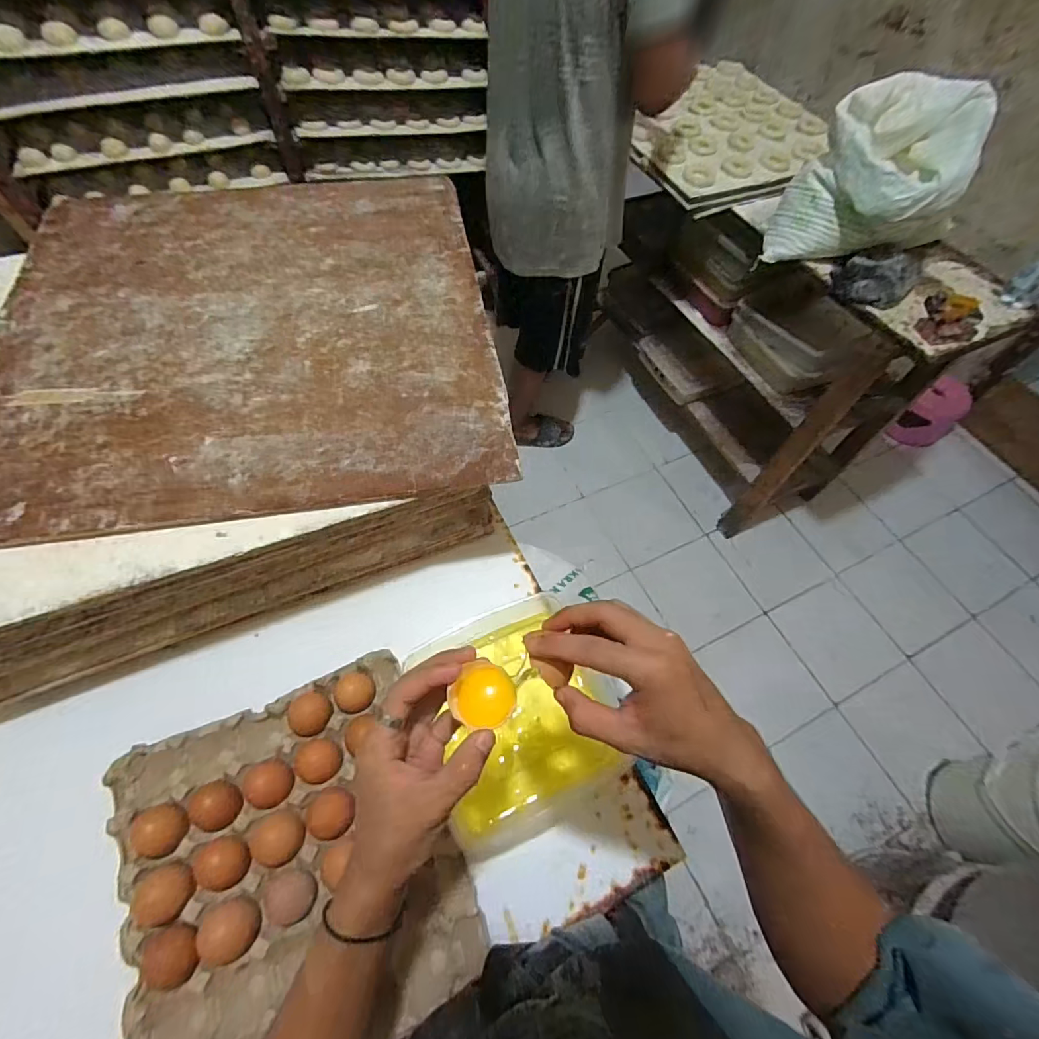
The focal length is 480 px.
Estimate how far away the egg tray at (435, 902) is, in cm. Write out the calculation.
Opposite edges: (418, 666), (415, 1024)
True span ≈ 34.2 cm
Span in pixels = sqrt((418 - 415)^2 + (1024 - 666)^2) = 358 px
Distance from the camera = focal length * true span / span in pixels = 480 * 34.2 / 358 = 45.9 cm
